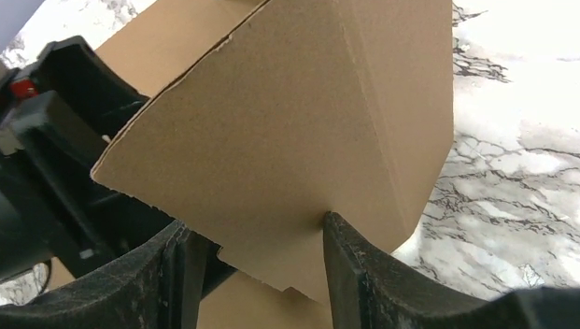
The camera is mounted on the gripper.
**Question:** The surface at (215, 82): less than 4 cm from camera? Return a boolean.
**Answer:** False

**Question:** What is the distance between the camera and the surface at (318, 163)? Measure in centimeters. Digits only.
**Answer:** 13.1

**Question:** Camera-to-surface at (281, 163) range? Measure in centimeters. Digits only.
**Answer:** 12.1

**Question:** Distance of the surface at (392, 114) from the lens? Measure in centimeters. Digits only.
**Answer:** 15.2

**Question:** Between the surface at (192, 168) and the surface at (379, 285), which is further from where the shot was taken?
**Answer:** surface at (192, 168)

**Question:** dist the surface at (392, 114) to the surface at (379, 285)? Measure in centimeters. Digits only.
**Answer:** 8.7

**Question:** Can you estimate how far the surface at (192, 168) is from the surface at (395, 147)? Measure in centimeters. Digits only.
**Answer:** 9.1

